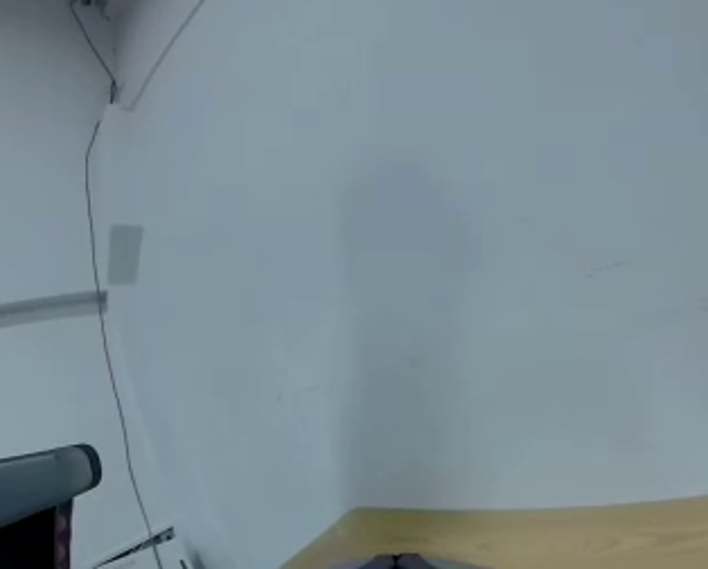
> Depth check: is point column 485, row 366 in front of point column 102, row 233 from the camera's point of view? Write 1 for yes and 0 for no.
1
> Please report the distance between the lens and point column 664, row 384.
roughly 277 mm
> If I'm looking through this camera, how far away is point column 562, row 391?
roughly 349 mm
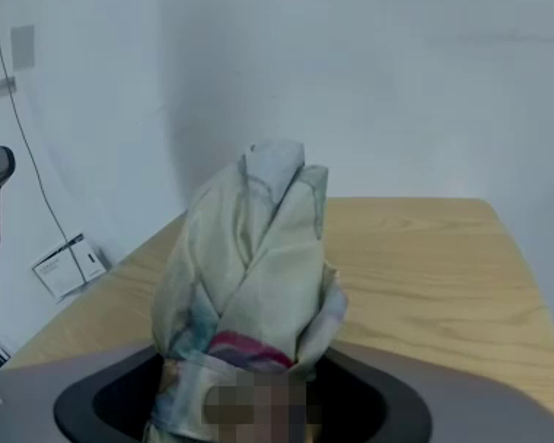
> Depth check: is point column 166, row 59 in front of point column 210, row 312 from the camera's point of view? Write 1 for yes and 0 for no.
0
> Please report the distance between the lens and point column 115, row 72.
roughly 407 mm
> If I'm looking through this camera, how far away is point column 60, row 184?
roughly 745 mm
